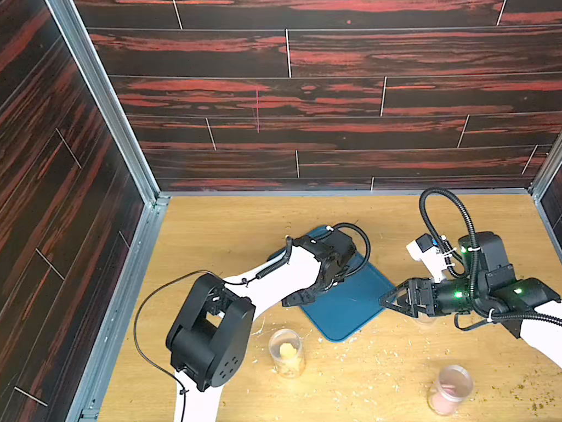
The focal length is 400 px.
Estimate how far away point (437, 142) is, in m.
1.102
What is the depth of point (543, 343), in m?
0.535
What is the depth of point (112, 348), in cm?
93.7
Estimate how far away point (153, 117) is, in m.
1.043
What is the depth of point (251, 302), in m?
0.536
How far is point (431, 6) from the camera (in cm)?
82.1
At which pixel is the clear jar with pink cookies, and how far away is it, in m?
(447, 396), 0.755 m
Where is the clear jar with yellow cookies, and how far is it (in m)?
(286, 347), 0.864 m
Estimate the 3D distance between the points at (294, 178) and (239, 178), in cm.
16.3
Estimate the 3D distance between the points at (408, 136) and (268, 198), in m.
0.458
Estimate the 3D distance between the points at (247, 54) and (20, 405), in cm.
82.3
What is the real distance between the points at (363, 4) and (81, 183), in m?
0.738
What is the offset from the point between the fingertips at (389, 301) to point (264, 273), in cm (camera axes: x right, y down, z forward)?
-21.2, -7.1, -17.4
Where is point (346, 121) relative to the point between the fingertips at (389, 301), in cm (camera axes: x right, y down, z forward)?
-6.6, -41.8, 27.0
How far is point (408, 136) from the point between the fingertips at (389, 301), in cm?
50.5
